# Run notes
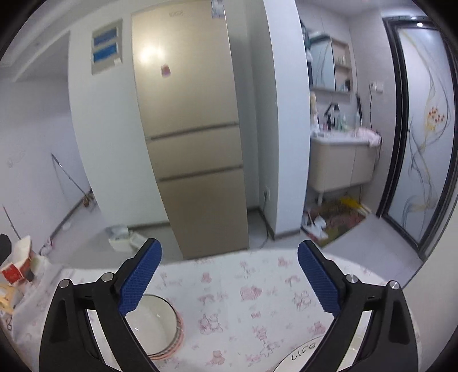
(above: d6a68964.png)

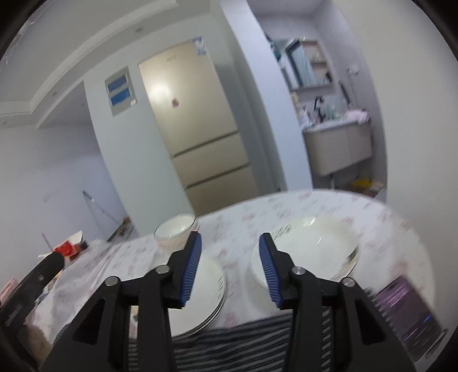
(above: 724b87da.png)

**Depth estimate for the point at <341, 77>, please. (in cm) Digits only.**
142.5

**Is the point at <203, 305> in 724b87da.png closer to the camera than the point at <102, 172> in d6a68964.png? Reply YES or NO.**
YES

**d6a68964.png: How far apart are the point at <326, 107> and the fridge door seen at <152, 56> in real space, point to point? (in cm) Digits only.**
150.4

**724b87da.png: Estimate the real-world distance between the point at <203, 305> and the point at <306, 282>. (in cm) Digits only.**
23.2

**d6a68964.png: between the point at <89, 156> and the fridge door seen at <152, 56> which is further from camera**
point at <89, 156>

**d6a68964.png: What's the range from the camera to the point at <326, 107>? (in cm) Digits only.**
134.8

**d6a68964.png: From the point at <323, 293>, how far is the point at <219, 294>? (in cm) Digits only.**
31.6

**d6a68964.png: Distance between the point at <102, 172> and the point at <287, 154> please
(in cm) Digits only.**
162.5

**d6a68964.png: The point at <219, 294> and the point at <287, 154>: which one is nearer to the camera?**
point at <219, 294>

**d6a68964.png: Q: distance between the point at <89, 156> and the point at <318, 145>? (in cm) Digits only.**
197.6

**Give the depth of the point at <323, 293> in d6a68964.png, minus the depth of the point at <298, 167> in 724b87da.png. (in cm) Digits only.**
-126.7

